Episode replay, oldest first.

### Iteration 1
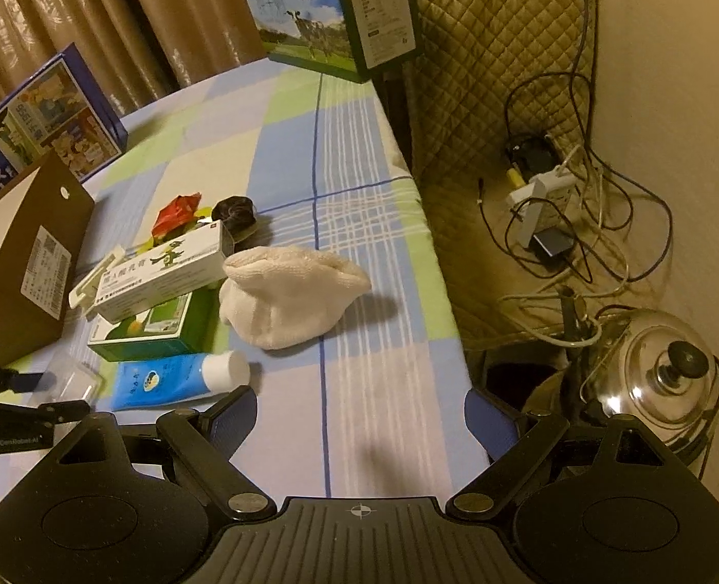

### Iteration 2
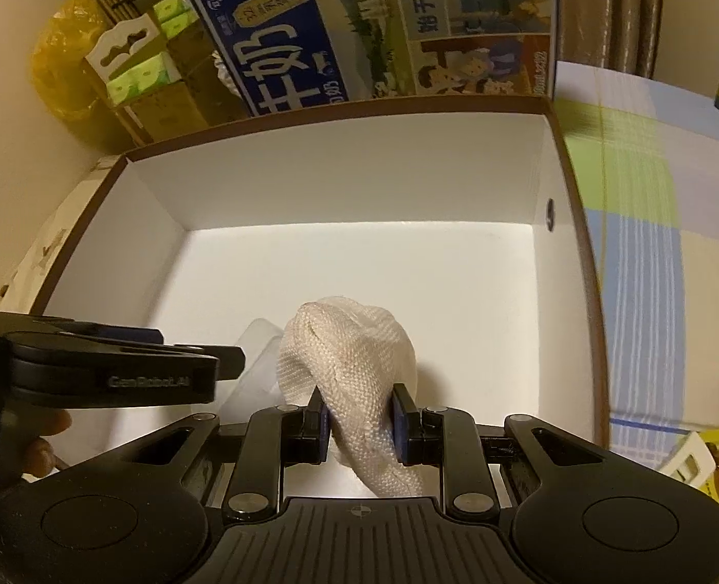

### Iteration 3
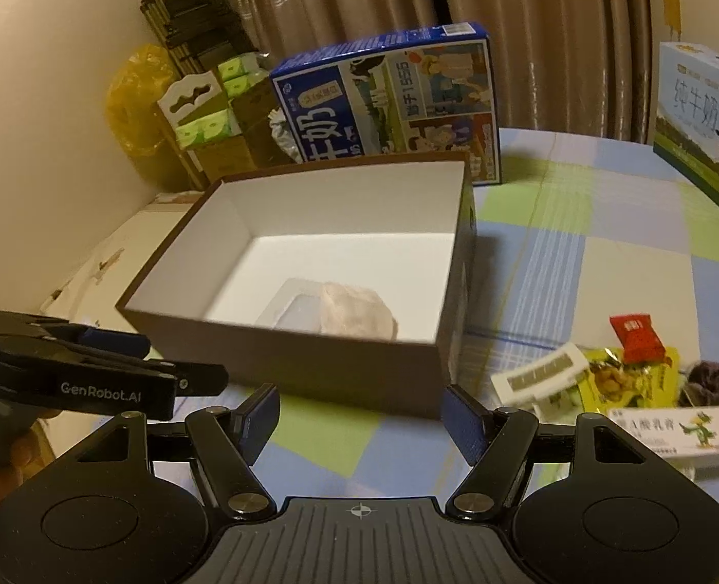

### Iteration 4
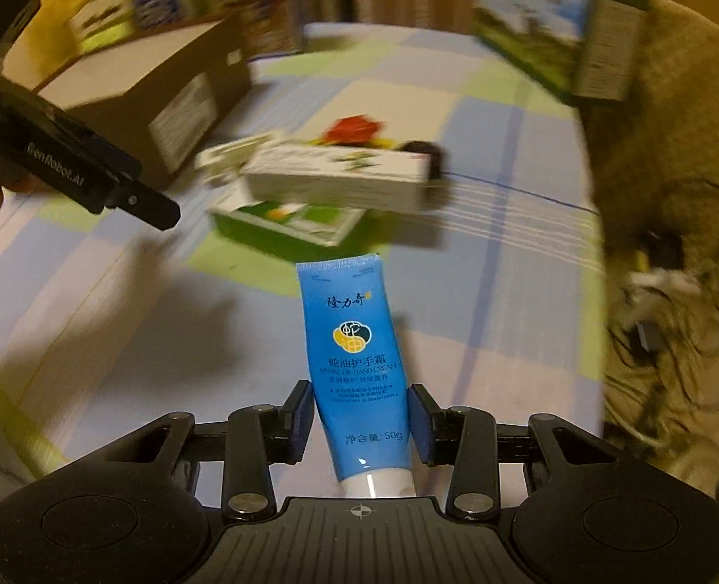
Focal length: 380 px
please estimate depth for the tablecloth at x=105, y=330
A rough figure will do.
25 centimeters.
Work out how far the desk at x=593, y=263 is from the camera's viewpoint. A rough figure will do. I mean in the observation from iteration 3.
38 centimeters.
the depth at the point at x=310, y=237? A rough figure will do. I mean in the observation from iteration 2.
32 centimeters.
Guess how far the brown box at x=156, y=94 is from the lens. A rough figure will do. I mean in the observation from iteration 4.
29 centimeters.
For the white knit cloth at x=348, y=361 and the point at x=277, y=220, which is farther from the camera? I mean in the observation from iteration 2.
The point at x=277, y=220.
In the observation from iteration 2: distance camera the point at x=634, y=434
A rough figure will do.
18 centimeters.
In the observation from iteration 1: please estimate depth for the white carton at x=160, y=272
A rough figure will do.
27 centimeters.
